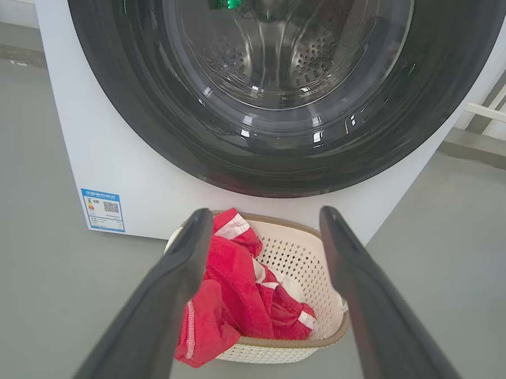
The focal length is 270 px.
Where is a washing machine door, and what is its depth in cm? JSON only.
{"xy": [287, 166], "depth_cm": 42.8}
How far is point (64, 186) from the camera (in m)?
0.671
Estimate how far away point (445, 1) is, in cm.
29.7
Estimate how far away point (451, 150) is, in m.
1.426
